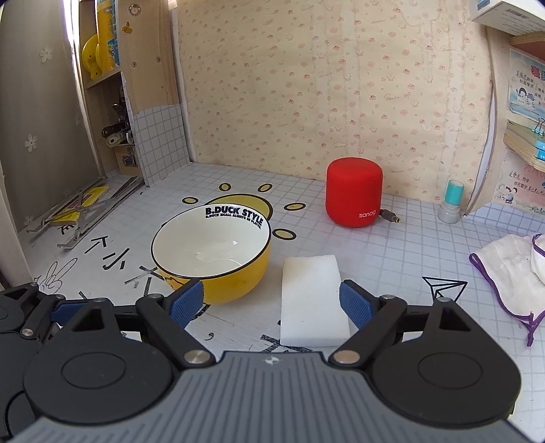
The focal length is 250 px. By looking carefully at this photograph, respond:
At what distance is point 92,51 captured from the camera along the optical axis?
0.37m

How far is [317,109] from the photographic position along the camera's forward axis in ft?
1.29

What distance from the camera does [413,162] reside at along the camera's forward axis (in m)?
0.36

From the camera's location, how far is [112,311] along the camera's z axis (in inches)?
2.87

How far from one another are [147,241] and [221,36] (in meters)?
0.39

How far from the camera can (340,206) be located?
326 millimetres

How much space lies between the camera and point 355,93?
34.6cm

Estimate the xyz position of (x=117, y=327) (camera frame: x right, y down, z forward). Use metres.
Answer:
(-0.048, 0.032, 0.062)

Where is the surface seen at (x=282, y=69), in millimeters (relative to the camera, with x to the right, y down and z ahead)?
(15, -256, 372)

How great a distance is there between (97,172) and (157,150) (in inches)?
9.46

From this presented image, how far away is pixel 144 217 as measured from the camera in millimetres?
391

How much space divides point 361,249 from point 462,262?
143 mm

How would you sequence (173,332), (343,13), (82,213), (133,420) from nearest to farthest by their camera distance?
(133,420) → (173,332) → (343,13) → (82,213)

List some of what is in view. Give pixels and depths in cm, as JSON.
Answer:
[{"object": "folded metal stand", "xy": [85, 211], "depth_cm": 41.0}, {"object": "white sponge block", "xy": [313, 300], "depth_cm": 22.3}, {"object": "red speaker", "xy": [354, 196], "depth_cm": 30.8}, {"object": "small teal-capped bottle", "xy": [451, 202], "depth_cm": 31.9}]

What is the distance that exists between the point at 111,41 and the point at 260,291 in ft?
1.84

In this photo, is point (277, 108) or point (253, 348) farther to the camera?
point (277, 108)

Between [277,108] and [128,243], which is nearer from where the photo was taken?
[128,243]

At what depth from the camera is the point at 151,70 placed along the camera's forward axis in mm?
408
